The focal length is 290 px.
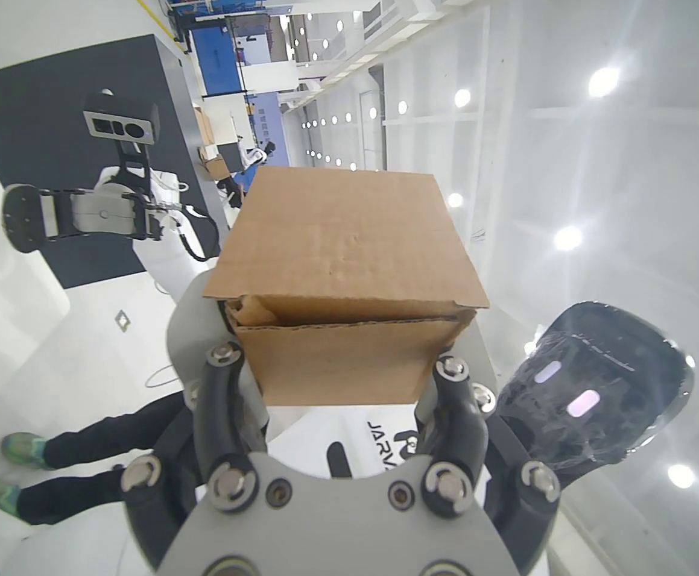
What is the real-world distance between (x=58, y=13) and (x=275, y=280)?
3198mm

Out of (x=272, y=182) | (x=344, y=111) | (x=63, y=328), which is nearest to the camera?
(x=272, y=182)

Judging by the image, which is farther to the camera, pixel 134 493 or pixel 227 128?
pixel 227 128

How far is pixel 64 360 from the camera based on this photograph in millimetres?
1272

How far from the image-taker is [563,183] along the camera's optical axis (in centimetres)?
390.4

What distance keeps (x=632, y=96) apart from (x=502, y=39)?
8.395 ft

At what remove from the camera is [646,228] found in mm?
2845

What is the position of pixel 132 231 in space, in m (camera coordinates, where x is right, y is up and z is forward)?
(-0.239, 0.062, 0.302)

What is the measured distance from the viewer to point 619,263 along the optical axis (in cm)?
306.0

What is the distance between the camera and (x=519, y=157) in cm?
467.7

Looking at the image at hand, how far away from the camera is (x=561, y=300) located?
367.1 cm

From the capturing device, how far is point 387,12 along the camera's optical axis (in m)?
5.739

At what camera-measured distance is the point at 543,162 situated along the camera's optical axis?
4.240 m

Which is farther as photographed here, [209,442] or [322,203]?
[322,203]

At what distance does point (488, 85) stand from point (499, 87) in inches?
8.17

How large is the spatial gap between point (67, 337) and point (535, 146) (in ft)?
19.050

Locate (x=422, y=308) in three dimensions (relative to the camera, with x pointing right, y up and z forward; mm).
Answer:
(21, -6, 82)

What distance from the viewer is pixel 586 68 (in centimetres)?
378.1

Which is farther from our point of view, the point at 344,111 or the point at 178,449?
the point at 344,111

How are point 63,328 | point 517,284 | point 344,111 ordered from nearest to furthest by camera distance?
point 63,328, point 517,284, point 344,111

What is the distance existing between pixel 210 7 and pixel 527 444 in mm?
7884

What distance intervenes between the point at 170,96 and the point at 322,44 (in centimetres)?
795.8

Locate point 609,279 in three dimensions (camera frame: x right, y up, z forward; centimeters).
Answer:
(286.5, 9.2, 312.3)
